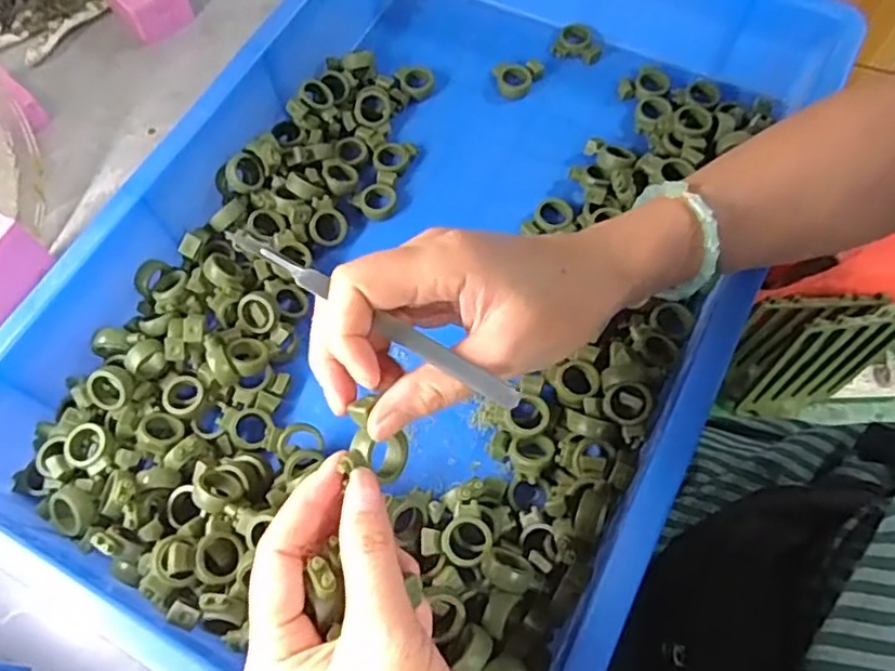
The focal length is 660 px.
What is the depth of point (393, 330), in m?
0.266
